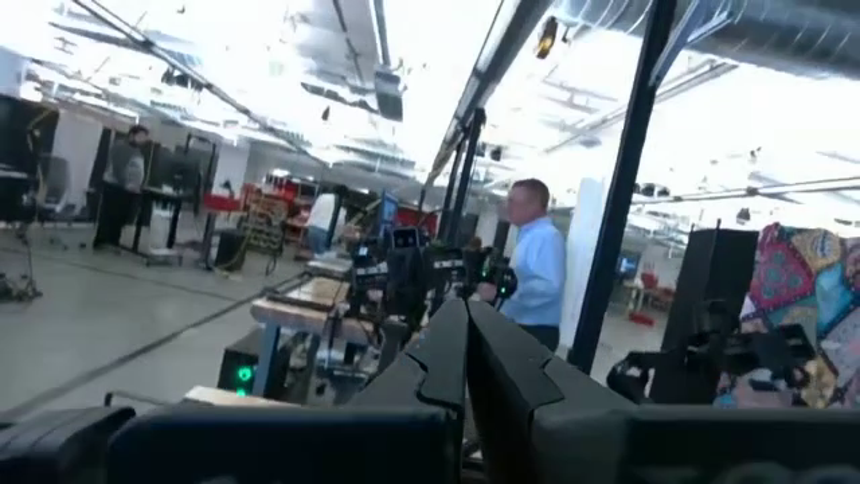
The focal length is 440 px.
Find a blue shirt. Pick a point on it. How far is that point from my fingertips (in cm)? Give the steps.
Where the fingertips would meet: pixel (473, 322), depth ≈ 11.0 cm
Blue shirt: pixel (532, 307), depth ≈ 213.9 cm
Ahead = object depth - fingertip depth = 213.9 - 11.0 = 202.9 cm
Right of the fingertips ≈ 48.0 cm
Down from the fingertips ≈ 28.0 cm
Straight-line distance = sqrt(ahead^2 + right^2 + down^2) = sqrt(202.9^2 + 48.0^2 + 28.0^2) = 210.4 cm
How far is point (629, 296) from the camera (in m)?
4.82
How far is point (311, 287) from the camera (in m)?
2.31
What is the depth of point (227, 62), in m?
5.09
